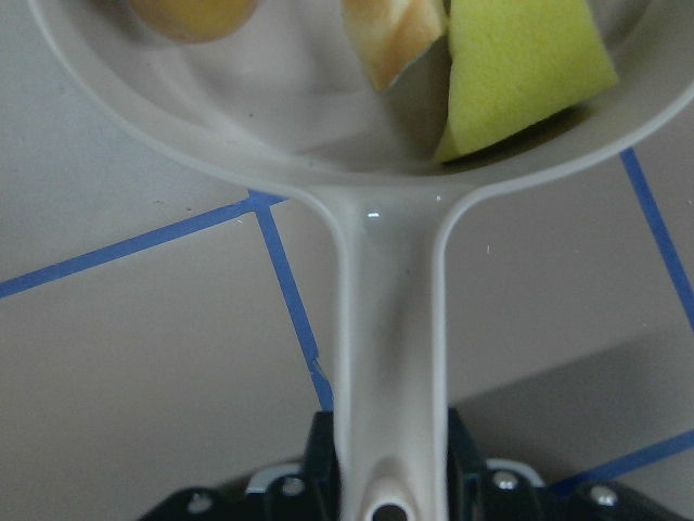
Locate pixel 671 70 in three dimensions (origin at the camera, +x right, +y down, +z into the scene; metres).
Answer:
(0.110, -0.065, 0.170)

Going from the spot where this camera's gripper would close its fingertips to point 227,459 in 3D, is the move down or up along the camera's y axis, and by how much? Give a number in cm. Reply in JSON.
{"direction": "down", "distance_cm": 6.9}

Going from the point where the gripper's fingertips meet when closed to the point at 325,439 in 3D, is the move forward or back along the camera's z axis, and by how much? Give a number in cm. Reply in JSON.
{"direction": "back", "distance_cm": 2.2}

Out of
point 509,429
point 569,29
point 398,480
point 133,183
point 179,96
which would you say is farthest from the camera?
point 133,183

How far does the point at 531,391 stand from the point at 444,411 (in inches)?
8.30

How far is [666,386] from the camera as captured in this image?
0.324 m

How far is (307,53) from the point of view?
0.208 metres

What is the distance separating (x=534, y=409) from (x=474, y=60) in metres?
0.228

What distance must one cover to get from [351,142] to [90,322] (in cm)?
23.0

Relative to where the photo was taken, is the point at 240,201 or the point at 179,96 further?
the point at 240,201

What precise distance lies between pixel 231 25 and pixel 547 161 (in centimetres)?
13.5

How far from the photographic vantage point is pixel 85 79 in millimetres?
158

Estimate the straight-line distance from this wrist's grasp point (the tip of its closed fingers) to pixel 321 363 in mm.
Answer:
172

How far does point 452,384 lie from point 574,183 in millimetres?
158

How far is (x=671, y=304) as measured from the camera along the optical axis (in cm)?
33.0

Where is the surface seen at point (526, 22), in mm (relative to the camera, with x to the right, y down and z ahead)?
(64, -87, 181)

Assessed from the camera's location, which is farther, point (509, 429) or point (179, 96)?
point (509, 429)

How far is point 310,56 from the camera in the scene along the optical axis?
208mm

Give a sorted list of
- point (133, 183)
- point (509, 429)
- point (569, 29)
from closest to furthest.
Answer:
point (569, 29), point (509, 429), point (133, 183)

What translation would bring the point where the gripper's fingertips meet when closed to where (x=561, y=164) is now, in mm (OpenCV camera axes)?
(58, -90, 7)

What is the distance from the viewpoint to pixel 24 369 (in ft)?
1.083

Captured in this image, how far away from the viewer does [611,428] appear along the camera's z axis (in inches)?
12.63

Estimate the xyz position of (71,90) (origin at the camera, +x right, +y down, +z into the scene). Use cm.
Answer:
(-19.5, -12.1, 35.4)

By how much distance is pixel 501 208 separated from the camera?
1.116ft

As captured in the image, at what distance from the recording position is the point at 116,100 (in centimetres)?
16.4

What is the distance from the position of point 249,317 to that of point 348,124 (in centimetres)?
16.7

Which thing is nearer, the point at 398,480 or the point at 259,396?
the point at 398,480
